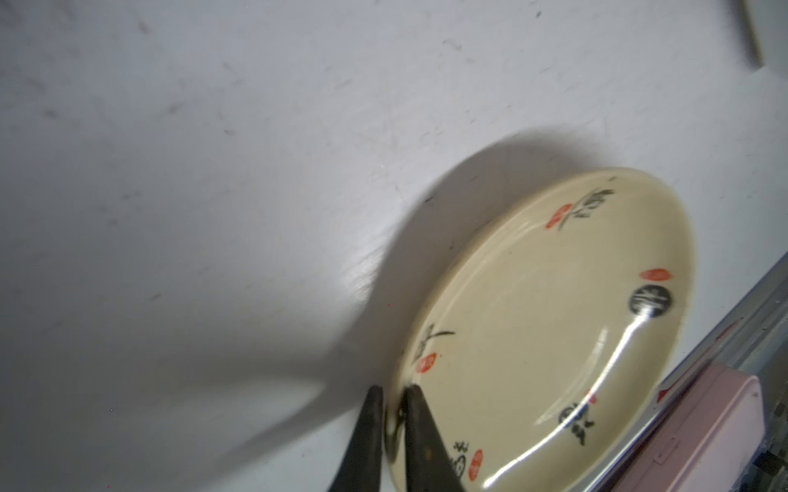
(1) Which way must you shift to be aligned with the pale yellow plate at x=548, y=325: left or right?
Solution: right
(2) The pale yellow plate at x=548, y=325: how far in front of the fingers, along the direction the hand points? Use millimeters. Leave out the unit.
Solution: 30
